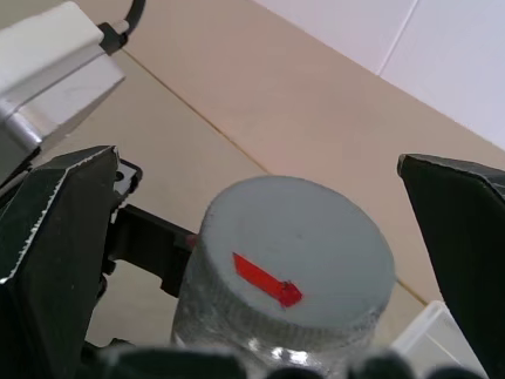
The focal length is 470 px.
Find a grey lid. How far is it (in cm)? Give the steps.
Location: (295, 228)
Edges: (202, 228), (390, 289)
Span in pixels = sqrt((390 - 202)^2 + (289 - 228)^2) = 198 px
Actual span ≈ 4.5 cm
Depth = focal length * actual span / span in pixels = 470 * 4.5 / 198 = 10.7 cm
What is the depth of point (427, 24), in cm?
66.9
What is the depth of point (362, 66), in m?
0.751
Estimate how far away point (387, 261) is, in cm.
10.9
